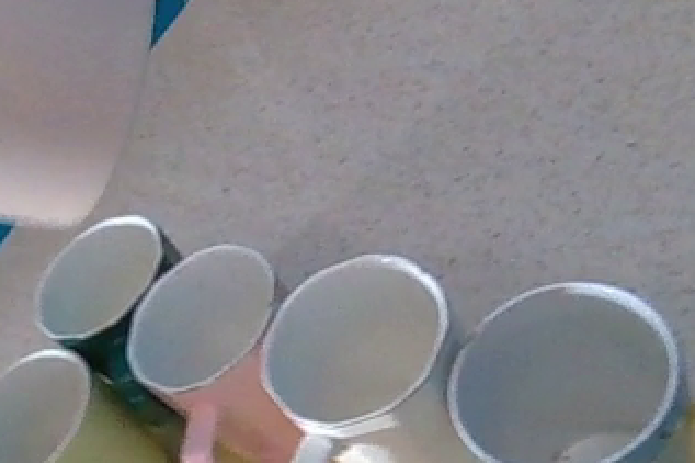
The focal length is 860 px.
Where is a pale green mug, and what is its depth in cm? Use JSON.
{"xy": [73, 448], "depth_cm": 42.3}
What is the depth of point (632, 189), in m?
0.471
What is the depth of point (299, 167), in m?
0.624
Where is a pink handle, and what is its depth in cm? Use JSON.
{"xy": [200, 439], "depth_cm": 38.6}
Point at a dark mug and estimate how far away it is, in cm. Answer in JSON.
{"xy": [97, 279], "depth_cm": 48.7}
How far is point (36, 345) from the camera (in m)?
0.660
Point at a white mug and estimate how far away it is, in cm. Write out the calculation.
Location: (360, 345)
Endpoints: (282, 409), (445, 384)
Apparent size = sqrt((445 - 282)**2 + (409 - 384)**2) = 165 px
Actual size ~ 6.9 cm
Distance = focal length * actual size / apparent size = 860 * 6.9 / 165 = 36.0 cm
